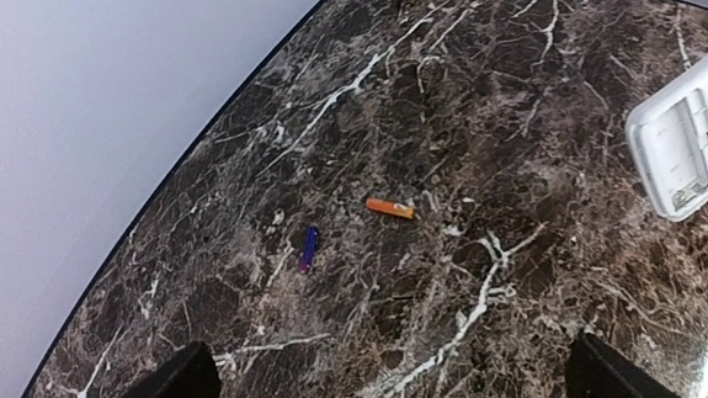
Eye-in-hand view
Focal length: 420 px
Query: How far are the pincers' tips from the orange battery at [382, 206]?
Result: 10.6 inches
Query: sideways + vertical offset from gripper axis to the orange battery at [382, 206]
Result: left 0.2 inches and down 4.3 inches
